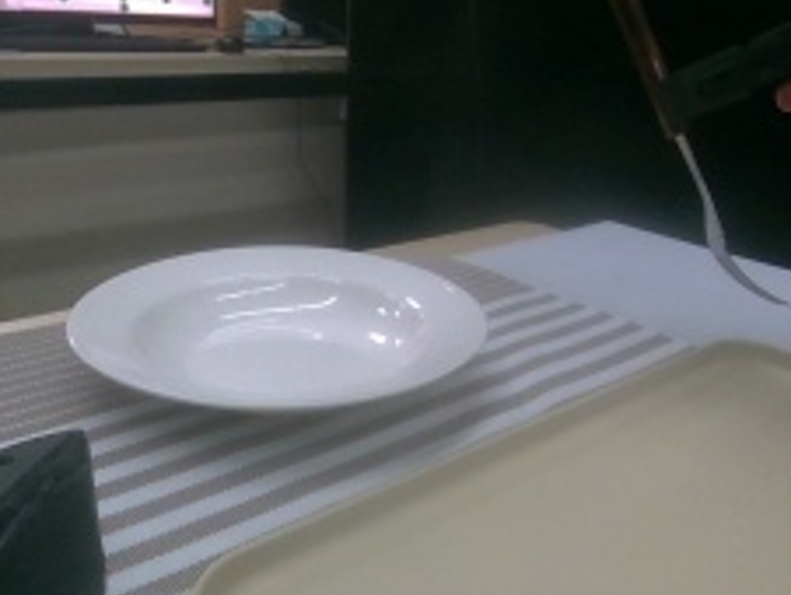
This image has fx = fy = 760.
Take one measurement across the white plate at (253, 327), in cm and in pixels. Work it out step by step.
Physical size ≈ 20.8 cm
Edge pixels: (68, 327), (484, 327)
Apparent size = 484 − 68 = 416 px
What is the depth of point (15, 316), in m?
1.499
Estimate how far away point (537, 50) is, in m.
1.266
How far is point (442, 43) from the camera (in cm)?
142.5
